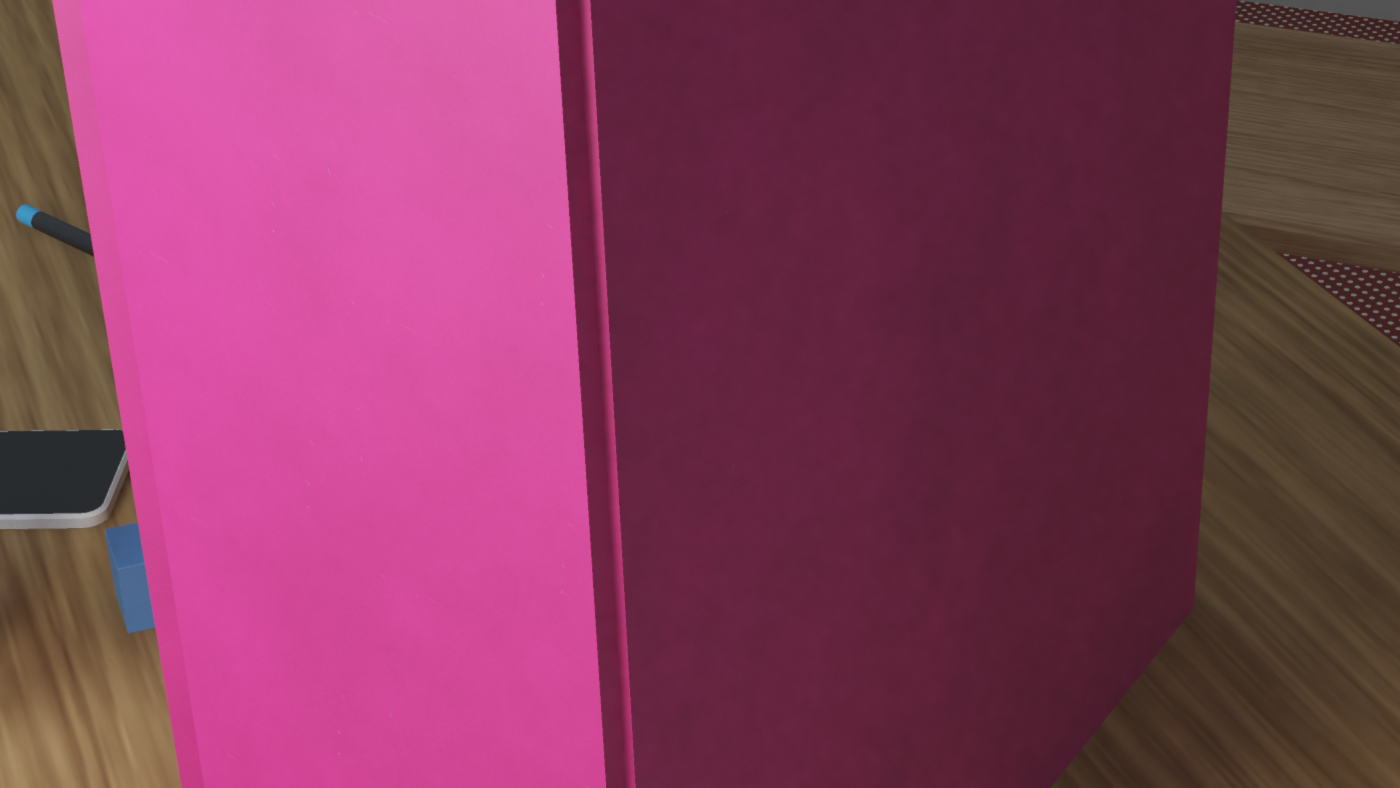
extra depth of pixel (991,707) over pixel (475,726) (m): 0.206
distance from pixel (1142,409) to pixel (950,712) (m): 0.160
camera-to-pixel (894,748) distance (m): 0.872
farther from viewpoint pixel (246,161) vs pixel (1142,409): pixel (1142,409)
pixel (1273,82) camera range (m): 2.463
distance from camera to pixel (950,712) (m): 0.907
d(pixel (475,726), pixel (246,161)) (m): 0.168
